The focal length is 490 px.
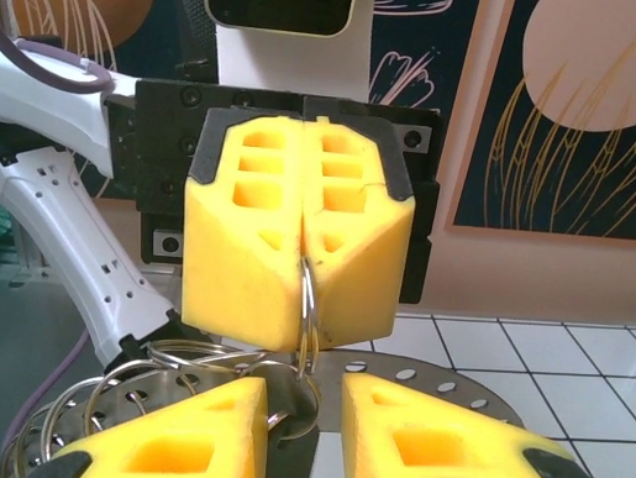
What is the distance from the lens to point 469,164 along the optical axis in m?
0.70

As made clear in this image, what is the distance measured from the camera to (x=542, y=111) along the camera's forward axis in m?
0.67

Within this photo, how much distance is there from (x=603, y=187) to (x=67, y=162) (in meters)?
0.71

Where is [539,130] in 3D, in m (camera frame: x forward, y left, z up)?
(0.679, -0.304, 0.150)

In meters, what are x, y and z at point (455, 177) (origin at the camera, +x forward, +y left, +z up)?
(0.712, -0.198, 0.090)

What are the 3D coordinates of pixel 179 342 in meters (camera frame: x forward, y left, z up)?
(0.408, 0.116, -0.087)

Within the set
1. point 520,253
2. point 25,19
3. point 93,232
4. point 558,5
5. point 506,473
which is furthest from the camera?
point 520,253

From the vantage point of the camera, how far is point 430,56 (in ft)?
2.02

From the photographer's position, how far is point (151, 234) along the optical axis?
0.17 m

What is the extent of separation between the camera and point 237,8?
0.14 metres

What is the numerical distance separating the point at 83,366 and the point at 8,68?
0.35 meters

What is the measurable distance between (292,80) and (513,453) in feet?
0.43

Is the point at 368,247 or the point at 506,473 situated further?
the point at 368,247

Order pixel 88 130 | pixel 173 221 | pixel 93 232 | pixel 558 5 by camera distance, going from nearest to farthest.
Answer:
pixel 173 221, pixel 88 130, pixel 93 232, pixel 558 5

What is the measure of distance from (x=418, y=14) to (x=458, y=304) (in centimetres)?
44.5

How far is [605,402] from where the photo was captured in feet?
2.03

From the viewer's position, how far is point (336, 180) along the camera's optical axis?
11.1 cm

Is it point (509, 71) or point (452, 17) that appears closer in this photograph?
point (452, 17)

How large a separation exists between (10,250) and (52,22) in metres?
0.37

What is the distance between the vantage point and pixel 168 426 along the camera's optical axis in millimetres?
71

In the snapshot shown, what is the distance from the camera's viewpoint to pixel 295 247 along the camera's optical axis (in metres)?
0.09

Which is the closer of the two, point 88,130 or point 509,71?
point 88,130

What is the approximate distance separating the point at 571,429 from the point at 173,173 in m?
0.59
